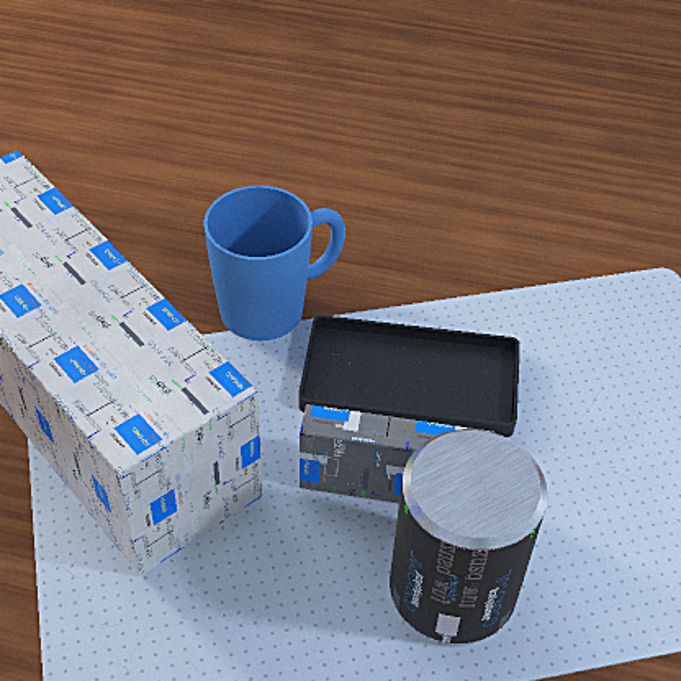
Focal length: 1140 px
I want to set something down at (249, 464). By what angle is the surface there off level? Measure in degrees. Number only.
90
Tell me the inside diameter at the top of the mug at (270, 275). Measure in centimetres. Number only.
6.6
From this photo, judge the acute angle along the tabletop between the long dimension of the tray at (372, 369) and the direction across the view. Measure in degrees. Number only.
7
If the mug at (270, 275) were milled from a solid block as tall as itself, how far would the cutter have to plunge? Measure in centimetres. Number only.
7.8
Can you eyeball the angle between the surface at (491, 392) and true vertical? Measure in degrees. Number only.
90
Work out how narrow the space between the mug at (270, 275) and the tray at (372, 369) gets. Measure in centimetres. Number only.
1.1
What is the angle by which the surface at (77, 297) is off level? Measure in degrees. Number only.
0
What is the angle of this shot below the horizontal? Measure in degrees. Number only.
48
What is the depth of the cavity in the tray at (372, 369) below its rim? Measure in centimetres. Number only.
1.0
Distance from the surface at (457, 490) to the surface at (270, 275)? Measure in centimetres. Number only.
22.1
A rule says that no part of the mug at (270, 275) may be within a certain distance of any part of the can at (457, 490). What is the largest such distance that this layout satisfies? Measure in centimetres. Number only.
17.8
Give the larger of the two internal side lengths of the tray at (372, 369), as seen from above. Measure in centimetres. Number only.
13.7
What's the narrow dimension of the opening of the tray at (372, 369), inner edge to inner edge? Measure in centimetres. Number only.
7.2
